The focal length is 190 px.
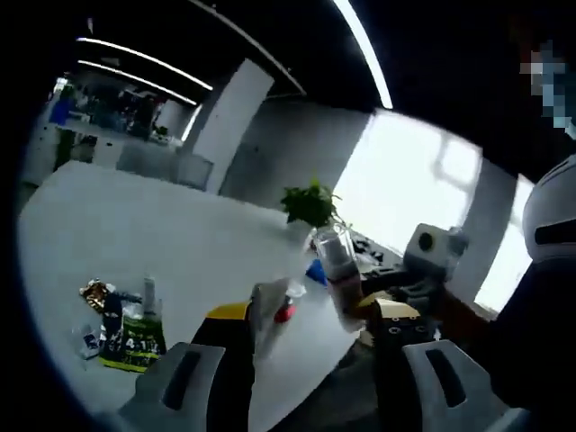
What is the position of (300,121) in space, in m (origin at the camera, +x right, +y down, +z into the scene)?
(-0.114, -1.597, 2.775)

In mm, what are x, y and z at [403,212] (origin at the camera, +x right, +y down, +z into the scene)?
(1143, -100, 2059)

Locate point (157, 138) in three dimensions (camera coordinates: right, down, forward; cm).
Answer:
(-368.2, -204.9, 328.3)

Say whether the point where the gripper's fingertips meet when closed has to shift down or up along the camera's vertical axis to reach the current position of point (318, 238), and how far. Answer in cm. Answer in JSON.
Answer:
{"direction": "up", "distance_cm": 3.6}

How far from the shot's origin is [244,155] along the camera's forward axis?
315.4 cm

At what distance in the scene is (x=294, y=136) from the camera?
2.783 metres

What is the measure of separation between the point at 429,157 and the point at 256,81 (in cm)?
262.4

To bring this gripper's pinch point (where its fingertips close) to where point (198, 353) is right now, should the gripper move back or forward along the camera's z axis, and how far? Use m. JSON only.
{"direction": "back", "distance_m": 0.074}

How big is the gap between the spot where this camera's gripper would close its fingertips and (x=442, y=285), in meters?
0.191

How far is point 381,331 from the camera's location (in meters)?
0.073

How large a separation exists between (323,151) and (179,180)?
1.899 metres

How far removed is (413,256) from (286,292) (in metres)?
0.174

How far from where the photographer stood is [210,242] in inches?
22.15

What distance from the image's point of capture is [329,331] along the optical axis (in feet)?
1.397

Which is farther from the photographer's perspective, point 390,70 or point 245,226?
point 390,70

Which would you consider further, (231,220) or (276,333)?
(231,220)

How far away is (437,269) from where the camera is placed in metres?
0.190

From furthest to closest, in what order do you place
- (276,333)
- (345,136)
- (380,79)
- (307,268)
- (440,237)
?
1. (345,136)
2. (380,79)
3. (307,268)
4. (276,333)
5. (440,237)

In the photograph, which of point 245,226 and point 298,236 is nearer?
point 245,226

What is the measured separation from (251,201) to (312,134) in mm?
1436

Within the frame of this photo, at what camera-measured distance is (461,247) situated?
0.185m

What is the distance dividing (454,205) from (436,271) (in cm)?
227.1

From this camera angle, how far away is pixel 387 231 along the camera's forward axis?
2.125 meters

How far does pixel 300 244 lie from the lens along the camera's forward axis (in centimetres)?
106.2

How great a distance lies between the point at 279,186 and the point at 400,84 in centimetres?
228.6

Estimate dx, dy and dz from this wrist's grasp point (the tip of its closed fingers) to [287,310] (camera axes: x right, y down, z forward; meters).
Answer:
(-0.023, 0.067, 0.108)

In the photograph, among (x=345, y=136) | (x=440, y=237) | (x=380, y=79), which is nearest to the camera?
(x=440, y=237)
